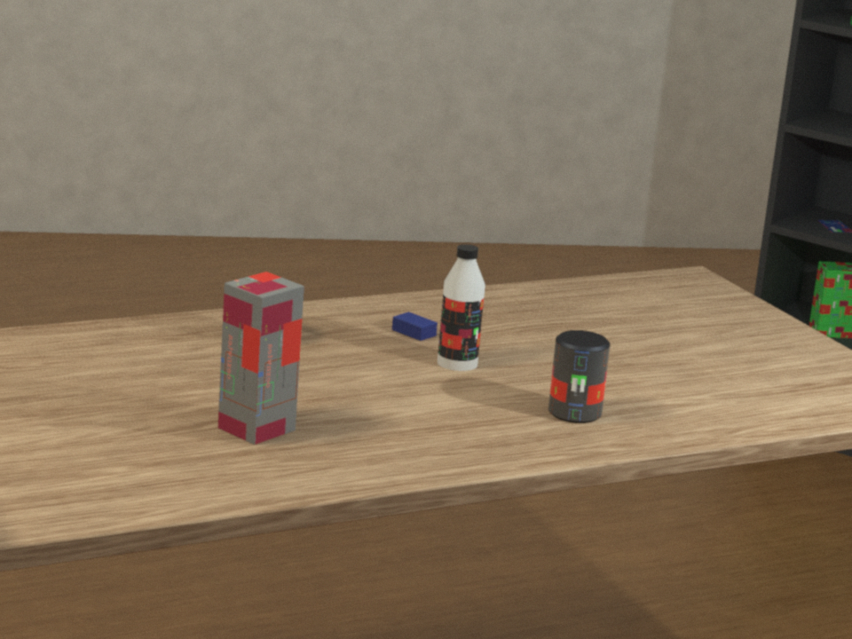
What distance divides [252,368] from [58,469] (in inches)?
10.72

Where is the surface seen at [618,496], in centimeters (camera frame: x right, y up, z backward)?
(41.0, -37.7, -418.6)

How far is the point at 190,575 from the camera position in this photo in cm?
370.0

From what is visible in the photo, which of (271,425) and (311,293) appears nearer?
(271,425)

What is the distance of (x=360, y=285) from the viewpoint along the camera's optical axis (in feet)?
17.538

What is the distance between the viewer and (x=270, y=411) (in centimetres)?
250.4

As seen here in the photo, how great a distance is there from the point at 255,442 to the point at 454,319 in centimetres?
40.9

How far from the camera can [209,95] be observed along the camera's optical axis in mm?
5502

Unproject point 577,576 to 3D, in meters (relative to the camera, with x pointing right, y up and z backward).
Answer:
(0.294, -0.500, -3.822)

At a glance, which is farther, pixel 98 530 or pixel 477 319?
pixel 477 319

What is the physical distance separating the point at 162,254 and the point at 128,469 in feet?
10.184

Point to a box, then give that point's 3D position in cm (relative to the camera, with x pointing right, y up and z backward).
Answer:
(260, 357), at (-20.7, -4.7, -246.0)

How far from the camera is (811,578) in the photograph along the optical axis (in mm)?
3894

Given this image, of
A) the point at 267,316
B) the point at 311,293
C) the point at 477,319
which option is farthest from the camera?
the point at 311,293

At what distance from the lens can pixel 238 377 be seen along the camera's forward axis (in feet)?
8.177

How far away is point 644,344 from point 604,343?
0.338 m

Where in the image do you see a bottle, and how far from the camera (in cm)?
[461, 312], 276.9 cm

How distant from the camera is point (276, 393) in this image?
2.503 m

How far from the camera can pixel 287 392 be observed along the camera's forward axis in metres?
2.518
